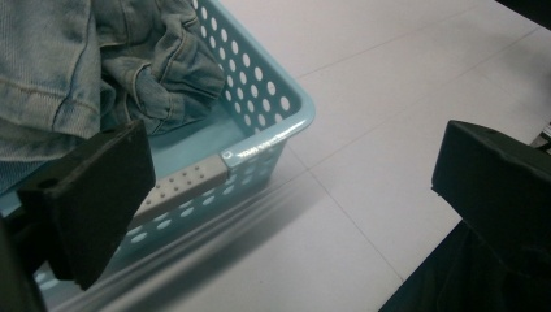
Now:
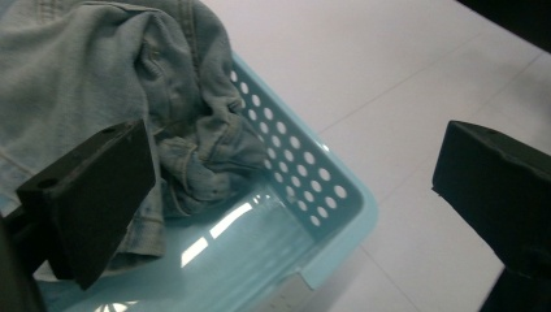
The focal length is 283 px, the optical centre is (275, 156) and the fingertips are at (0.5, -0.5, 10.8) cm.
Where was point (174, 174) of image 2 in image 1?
[124, 85]
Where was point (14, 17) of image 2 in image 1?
out of view
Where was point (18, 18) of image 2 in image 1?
out of view
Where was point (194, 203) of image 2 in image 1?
[146, 120]
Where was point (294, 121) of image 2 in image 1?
[244, 36]
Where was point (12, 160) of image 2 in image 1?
out of view
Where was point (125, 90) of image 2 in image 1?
out of view
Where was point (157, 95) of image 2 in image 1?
[108, 4]
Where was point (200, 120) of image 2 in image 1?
[158, 42]
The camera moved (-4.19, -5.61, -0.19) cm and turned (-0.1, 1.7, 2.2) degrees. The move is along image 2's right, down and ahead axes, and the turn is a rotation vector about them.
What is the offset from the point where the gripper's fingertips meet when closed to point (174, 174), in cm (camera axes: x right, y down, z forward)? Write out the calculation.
Same point in image 1: (124, 85)
Lens distortion: small
With the camera's turn undone = (124, 85) rotated by (0.1, -1.7, -2.2) degrees = (110, 89)
Shift in y = 89 - 174 = -85 px
Pixels from centre = 89 - 156 = -67 px
Depth = (focal length * move down - pixels from centre * move ahead) / shift = (283 * (-5.61) - (-67) * (-0.19)) / (-85) = (-1587.63 - 12.73) / (-85) = -1600.36 / (-85) = 18.8 cm
Right of the camera = (x - centre x) * depth / focal length = (174 - 275) * 18.8 / 283 = -6.7 cm
Down from the camera = (y - centre y) * depth / focal length = (174 - 156) * 18.8 / 283 = 1.2 cm
From the fingertips = (right, down, depth) - fingertips = (-6.7, 1.2, 18.8) - (0.5, -0.5, 10.8) = (-7.2, 1.7, 8.0) cm
Is that point where the fingertips would close? no
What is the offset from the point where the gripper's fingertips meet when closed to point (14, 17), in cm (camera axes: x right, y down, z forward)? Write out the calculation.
Same point in image 1: out of view, so can't triangulate
Depth by eye: about 16.6 cm
Right of the camera = (x - centre x) * depth / focal length = (14 - 275) * 16.6 / 283 = -15.3 cm
Down from the camera = (y - centre y) * depth / focal length = (17 - 156) * 16.6 / 283 = -8.2 cm
From the fingertips = (right, down, depth) - fingertips = (-15.3, -8.2, 16.6) - (0.5, -0.5, 10.8) = (-15.8, -7.7, 5.8) cm
Is that point where the fingertips would close? no
